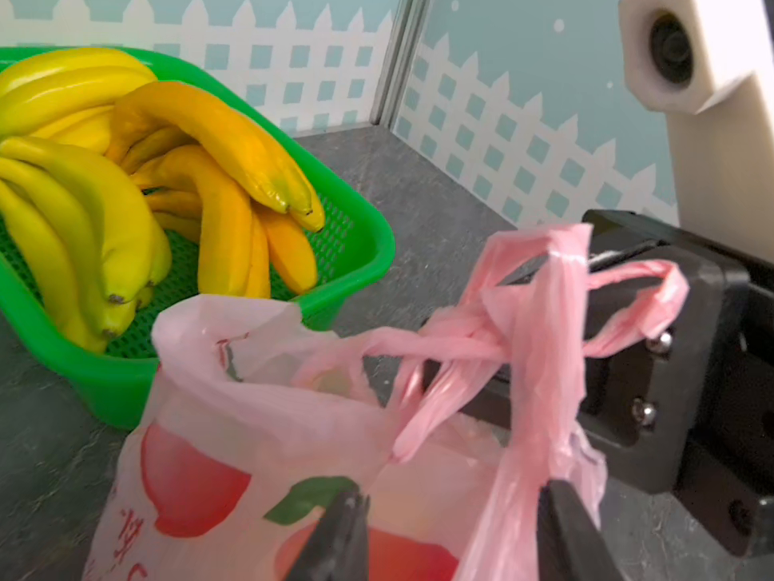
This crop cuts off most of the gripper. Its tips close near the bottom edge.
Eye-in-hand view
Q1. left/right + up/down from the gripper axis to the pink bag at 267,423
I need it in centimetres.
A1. Left 5.3 centimetres and down 2.7 centimetres.

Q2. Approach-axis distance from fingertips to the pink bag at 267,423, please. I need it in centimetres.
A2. 5.5 centimetres.

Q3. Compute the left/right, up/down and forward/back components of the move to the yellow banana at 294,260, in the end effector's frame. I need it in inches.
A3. Left 5.0 inches, down 5.0 inches and forward 13.0 inches.

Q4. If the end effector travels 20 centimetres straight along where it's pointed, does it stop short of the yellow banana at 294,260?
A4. Yes.

